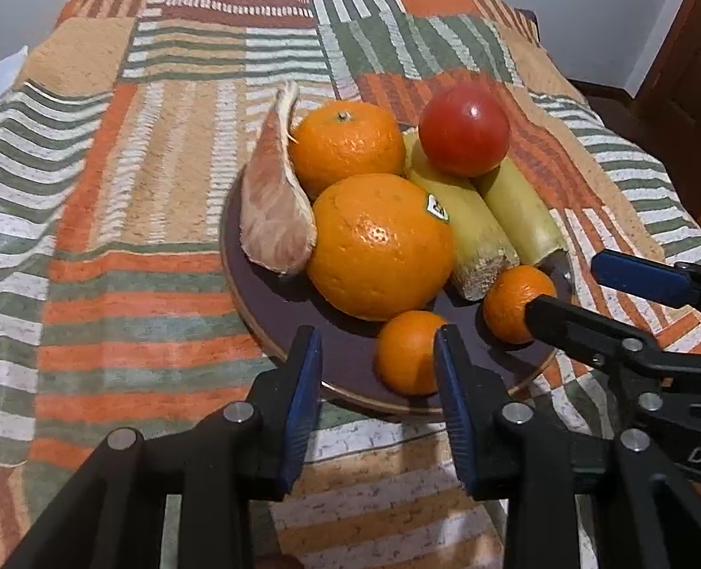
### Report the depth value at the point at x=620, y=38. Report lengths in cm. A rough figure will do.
Close to 135 centimetres.

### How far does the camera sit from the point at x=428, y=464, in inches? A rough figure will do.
That's 6 inches.

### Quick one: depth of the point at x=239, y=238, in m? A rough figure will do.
0.19 metres, roughly.

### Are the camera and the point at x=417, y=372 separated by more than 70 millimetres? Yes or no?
Yes

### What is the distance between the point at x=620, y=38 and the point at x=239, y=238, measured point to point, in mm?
My estimate is 2142 millimetres.

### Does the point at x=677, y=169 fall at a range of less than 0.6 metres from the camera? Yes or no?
No

